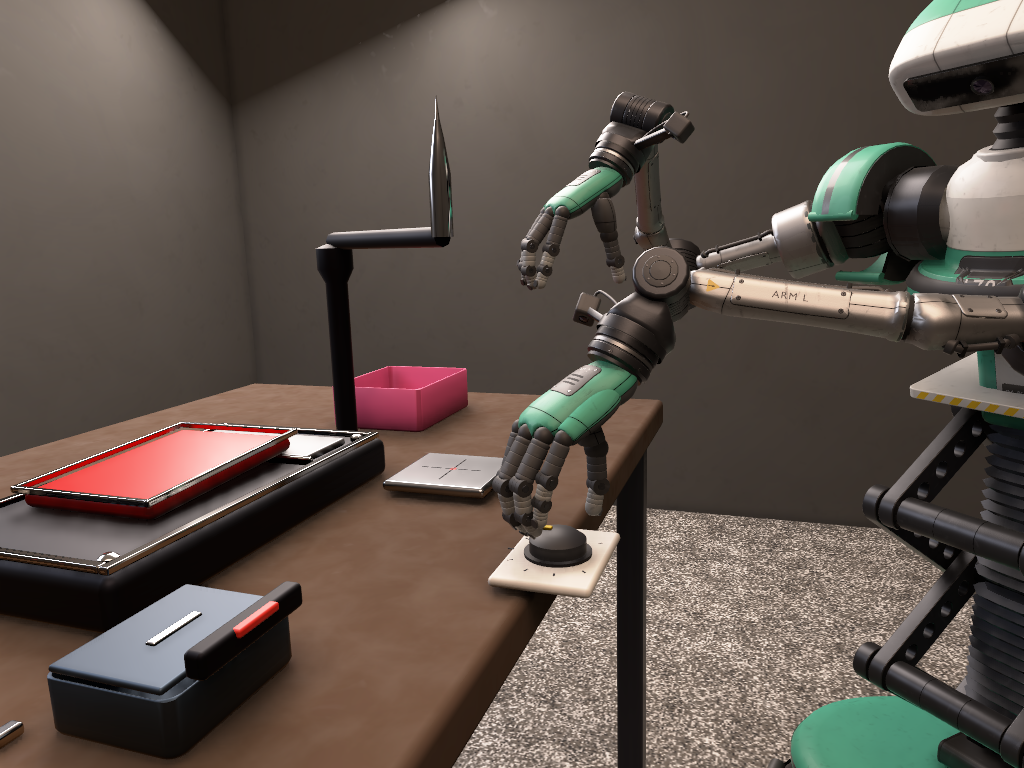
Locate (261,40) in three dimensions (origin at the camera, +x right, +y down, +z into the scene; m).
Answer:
(-1.031, -1.414, 3.127)

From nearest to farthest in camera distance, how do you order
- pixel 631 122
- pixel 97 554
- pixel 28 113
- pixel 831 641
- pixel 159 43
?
pixel 97 554, pixel 631 122, pixel 831 641, pixel 28 113, pixel 159 43

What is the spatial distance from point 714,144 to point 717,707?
5.997 ft

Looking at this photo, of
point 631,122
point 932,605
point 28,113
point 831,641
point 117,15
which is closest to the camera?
point 631,122

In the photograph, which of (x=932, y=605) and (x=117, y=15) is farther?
(x=117, y=15)

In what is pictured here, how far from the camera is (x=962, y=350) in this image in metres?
0.596

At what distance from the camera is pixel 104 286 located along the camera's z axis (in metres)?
2.651

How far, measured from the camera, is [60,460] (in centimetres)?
109.9

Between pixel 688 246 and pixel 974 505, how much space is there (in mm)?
1980

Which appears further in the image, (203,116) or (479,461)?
(203,116)

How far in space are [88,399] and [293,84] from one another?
148.8 cm

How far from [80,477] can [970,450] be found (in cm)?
111.2

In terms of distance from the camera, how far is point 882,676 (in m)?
1.048

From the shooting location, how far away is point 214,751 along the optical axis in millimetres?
453

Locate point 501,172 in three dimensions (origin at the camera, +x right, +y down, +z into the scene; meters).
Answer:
(-0.040, -0.807, 2.899)

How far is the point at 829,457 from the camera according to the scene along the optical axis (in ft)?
8.864

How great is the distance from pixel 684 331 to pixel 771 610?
105.9 centimetres

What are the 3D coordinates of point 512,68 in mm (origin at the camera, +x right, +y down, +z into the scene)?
(2, -1168, 2812)

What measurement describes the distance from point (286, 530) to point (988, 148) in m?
0.929

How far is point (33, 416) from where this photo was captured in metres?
2.414

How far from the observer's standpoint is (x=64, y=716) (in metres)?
0.465

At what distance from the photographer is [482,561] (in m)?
0.710

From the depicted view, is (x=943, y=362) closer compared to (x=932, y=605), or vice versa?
(x=932, y=605)
